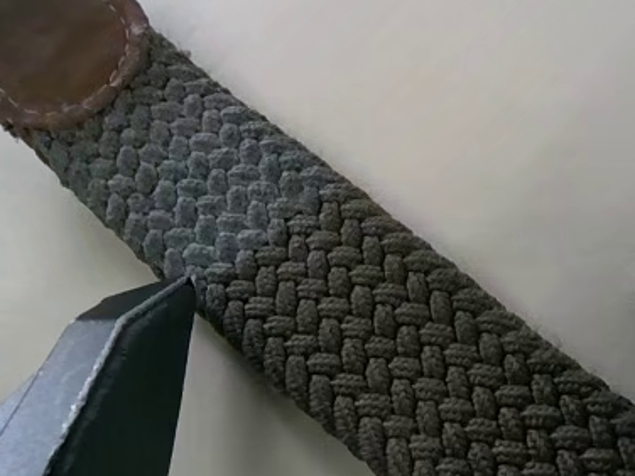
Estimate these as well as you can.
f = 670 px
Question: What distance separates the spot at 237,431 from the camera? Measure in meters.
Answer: Its depth is about 0.104 m.

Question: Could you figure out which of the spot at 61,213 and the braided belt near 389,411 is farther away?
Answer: The spot at 61,213 is deeper.

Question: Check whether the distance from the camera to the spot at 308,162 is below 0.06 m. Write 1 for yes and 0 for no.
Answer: 0

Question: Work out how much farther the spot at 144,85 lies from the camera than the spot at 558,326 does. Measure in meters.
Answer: Something like 0.022 m.

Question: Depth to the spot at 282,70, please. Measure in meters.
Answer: Depth: 0.132 m.

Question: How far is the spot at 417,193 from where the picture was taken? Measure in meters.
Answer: I'd estimate 0.116 m.

